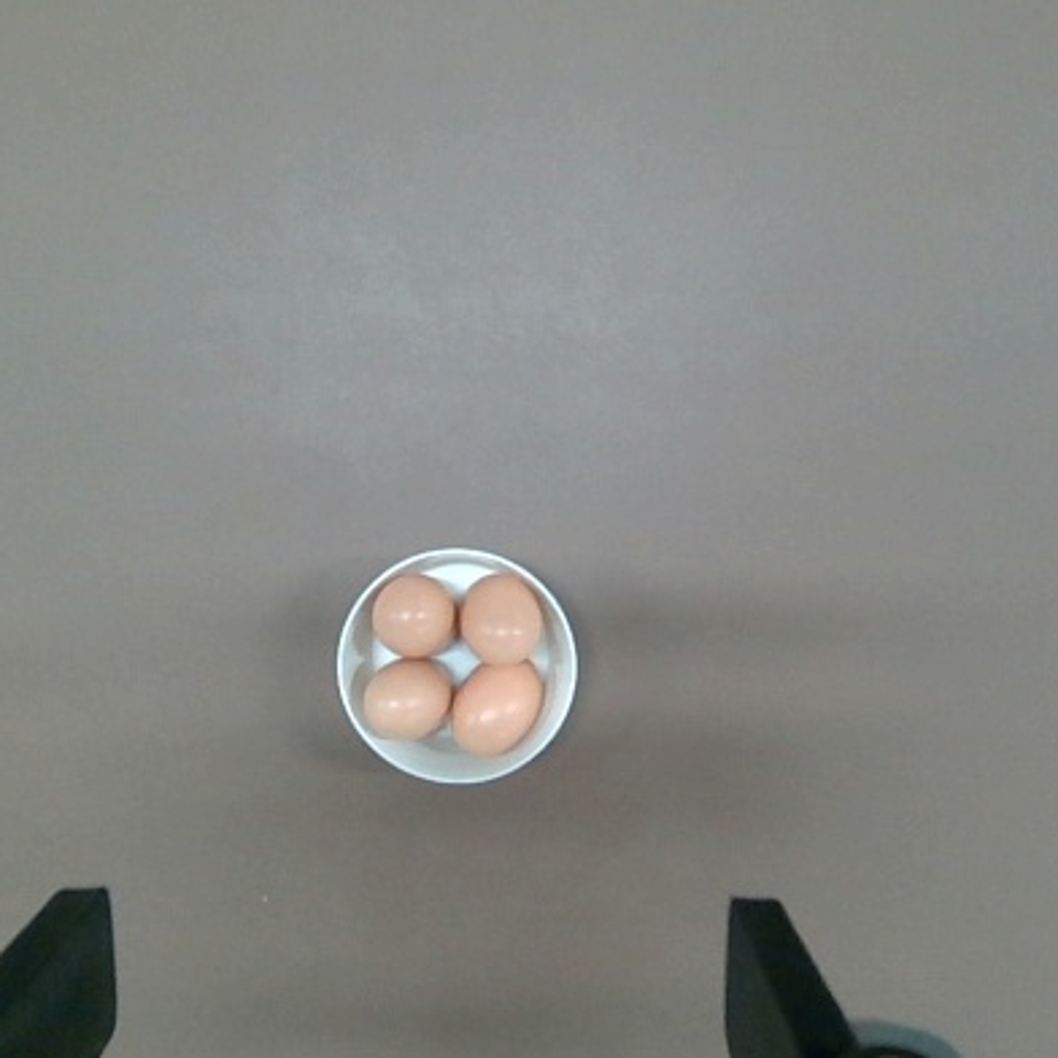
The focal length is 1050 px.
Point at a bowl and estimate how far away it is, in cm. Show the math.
Location: (457, 568)
Edge pixels: (338, 666), (576, 666)
Span in the image = 576 − 338 = 238 px
Physical span ≈ 12.0 cm
Depth = focal length × physical span / span in the image = 1050 × 12.0 / 238 = 52.9 cm
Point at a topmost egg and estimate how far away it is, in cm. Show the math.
Location: (500, 608)
Edge pixels: (503, 576), (503, 662)
Span in the image = 662 − 576 = 86 px
Physical span ≈ 4.3 cm
Depth = focal length × physical span / span in the image = 1050 × 4.3 / 86 = 52.5 cm
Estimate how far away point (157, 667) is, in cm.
57.1
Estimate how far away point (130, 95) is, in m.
0.539
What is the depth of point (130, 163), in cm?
54.3
